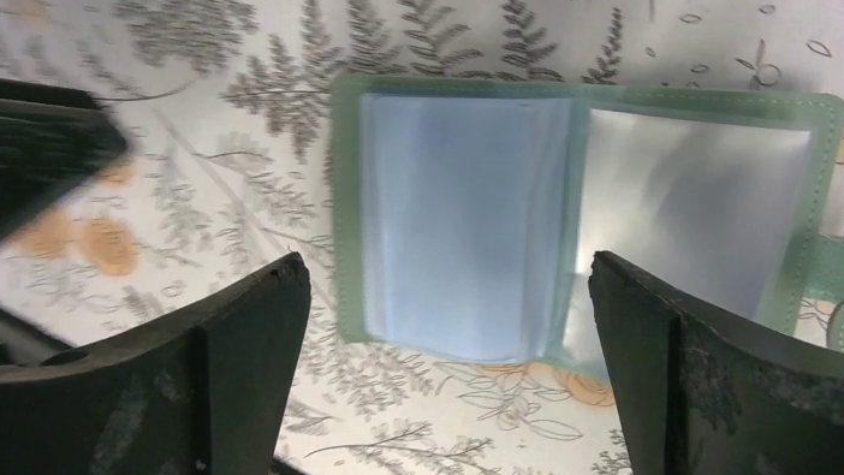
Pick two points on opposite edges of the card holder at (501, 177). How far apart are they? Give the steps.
Physical span: about 17.2 cm
Opposite edges: (335, 220), (831, 241)
Span in the image = sqrt((831 - 335)^2 + (241 - 220)^2) = 496 px
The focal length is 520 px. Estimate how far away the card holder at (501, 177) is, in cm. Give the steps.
Distance = focal length * physical span / span in the image = 520 * 17.2 / 496 = 18.0 cm
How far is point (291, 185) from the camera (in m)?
0.202
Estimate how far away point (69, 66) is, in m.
0.208
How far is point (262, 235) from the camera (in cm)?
21.0
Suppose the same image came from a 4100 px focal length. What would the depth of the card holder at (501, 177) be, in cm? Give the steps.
Distance = focal length * physical span / span in the image = 4100 * 17.2 / 496 = 142.2 cm
